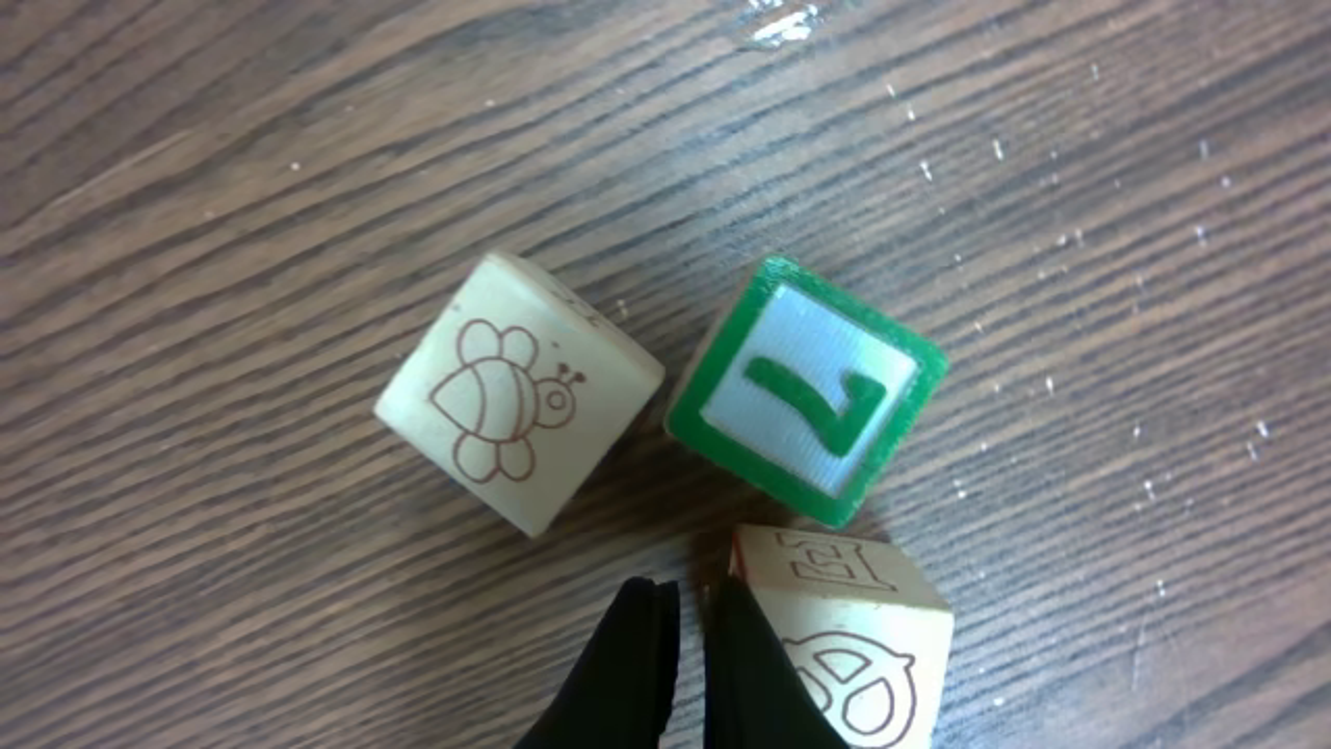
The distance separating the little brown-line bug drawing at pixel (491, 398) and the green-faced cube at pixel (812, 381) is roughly 4.5cm.
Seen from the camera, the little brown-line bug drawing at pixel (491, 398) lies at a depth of 9.5cm.
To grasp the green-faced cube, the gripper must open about 3.0cm.
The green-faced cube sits 9.4cm from the camera.
